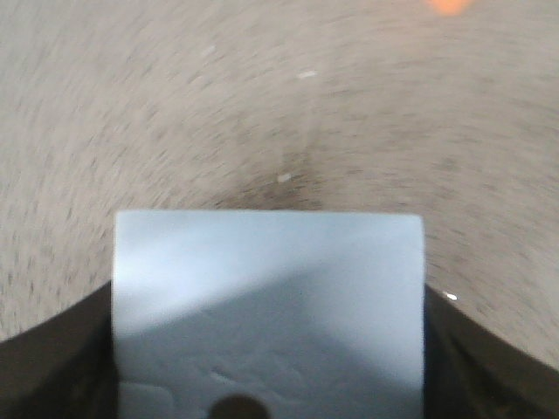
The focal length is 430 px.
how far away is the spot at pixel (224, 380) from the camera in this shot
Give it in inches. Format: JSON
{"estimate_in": 3.2}
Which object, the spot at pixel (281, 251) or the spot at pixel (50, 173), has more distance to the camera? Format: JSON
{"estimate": "spot at pixel (50, 173)"}
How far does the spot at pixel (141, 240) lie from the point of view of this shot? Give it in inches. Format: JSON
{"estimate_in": 3.3}
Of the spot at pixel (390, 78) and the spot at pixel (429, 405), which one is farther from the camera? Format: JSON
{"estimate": "spot at pixel (390, 78)"}
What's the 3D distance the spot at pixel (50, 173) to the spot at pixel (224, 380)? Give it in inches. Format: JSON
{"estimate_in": 8.0}
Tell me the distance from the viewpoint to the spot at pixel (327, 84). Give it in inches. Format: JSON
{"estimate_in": 9.4}
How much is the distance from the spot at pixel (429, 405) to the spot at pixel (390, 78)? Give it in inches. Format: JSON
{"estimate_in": 7.3}
